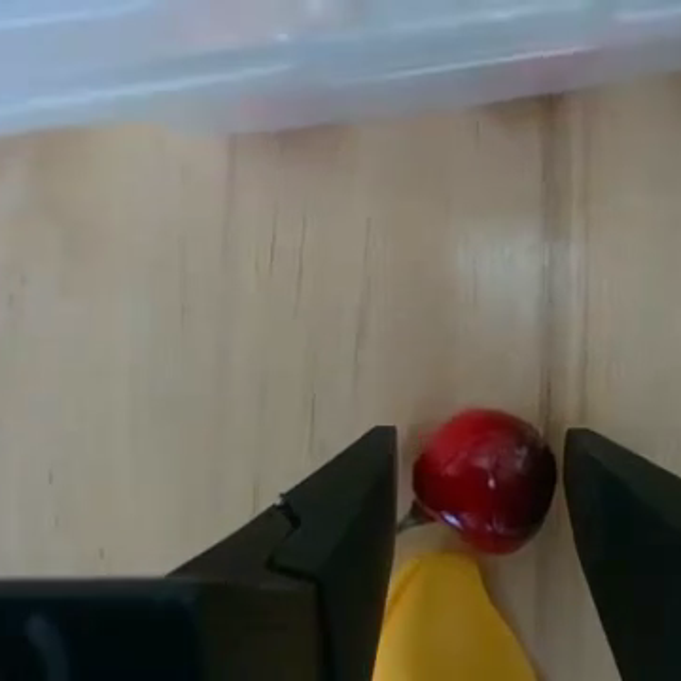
Q: Suppose the photo fades out column by column, beginning on the right. Is the red berry gone before the middle of the picture?
A: no
B: yes
A: B
Q: As a diptych made by cutting this image in two, which panel shows the red berry, right or left?
A: right
B: left
A: A
